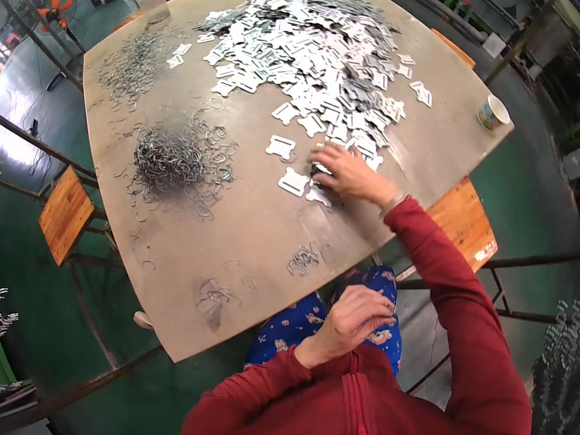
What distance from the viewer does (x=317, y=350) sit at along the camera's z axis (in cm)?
32.2

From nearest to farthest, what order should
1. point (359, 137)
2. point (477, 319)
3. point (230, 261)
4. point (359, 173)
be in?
point (477, 319), point (359, 173), point (230, 261), point (359, 137)

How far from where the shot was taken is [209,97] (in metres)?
0.513

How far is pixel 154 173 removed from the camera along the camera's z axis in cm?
42.1

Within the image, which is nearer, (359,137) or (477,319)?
(477,319)

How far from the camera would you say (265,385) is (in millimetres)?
308

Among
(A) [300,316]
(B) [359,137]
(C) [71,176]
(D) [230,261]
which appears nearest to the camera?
(D) [230,261]

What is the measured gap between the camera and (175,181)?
0.450 metres

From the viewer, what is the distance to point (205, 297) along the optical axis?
42.5 centimetres

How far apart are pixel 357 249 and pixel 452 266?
19.8 centimetres

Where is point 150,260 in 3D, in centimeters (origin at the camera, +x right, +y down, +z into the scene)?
(-28.3, 8.7, 43.4)

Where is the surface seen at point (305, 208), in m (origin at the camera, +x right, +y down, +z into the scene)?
(0.028, -0.017, 0.465)

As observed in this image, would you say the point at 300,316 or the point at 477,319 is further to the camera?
the point at 300,316

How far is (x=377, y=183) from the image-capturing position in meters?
0.373

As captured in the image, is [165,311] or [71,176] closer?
[165,311]

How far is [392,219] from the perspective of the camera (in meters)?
0.351

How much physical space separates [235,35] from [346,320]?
2.401 ft

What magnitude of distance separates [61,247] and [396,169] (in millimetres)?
1058

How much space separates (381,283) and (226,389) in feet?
1.768

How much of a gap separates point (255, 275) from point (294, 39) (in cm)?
57.1

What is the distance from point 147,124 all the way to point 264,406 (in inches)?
25.69

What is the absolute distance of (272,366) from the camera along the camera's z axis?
32.3 cm

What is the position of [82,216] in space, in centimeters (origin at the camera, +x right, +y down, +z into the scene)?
(-70.6, -0.7, 61.3)
